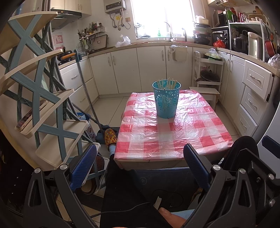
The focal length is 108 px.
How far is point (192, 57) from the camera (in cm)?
115.1
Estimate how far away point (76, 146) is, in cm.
41.1
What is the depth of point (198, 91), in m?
1.057
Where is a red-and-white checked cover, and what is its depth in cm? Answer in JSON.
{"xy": [171, 133], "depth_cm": 43.5}
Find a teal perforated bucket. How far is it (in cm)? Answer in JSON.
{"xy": [166, 100], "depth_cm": 45.3}
